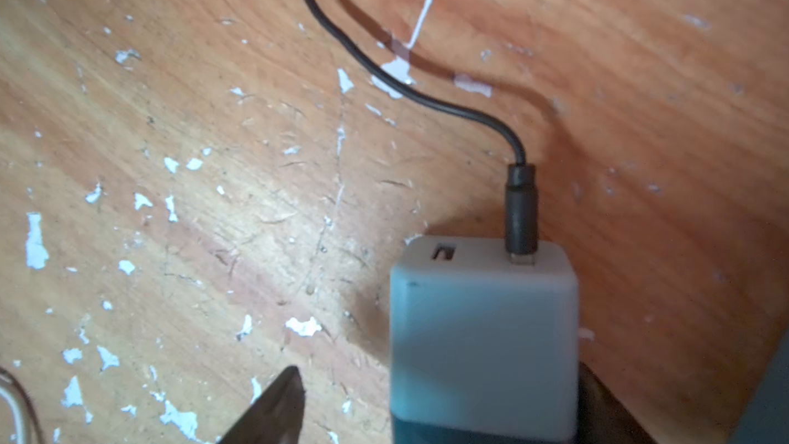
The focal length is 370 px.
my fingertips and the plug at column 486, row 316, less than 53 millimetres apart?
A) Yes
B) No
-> A
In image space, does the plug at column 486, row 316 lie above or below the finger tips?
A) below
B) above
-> B
